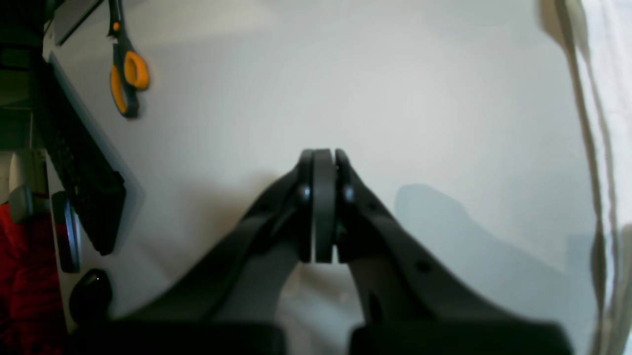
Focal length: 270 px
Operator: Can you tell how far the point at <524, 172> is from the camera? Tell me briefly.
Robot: 143 mm from the camera.
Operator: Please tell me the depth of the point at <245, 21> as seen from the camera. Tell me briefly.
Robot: About 242 mm.
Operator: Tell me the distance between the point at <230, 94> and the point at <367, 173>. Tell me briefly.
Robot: 157 mm
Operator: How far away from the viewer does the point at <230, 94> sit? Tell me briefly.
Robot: 259 mm from the camera.
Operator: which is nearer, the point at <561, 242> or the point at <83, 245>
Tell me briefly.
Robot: The nearer one is the point at <561, 242>.
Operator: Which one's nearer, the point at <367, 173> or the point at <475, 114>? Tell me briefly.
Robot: the point at <475, 114>
